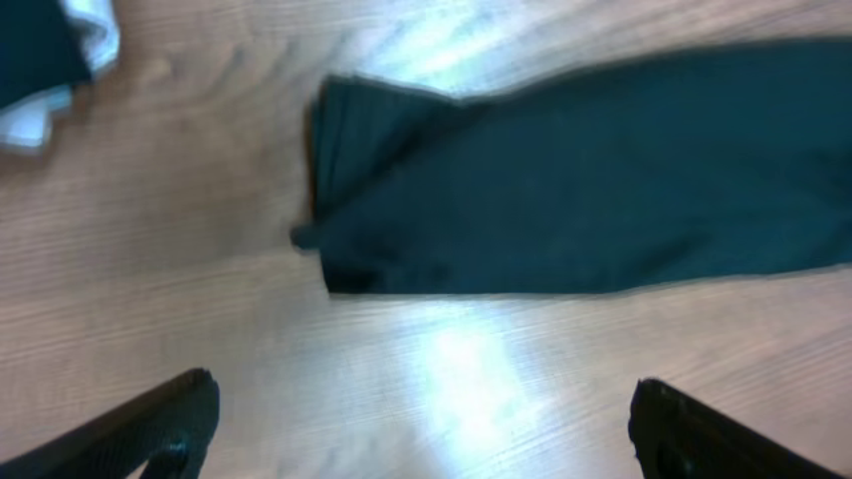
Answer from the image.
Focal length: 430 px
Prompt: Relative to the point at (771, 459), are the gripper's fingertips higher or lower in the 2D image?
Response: higher

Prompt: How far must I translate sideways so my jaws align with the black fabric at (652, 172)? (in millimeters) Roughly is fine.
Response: 151 mm to the right

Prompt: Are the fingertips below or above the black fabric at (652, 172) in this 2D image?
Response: below

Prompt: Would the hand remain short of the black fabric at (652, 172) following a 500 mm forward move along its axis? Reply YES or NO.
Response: NO

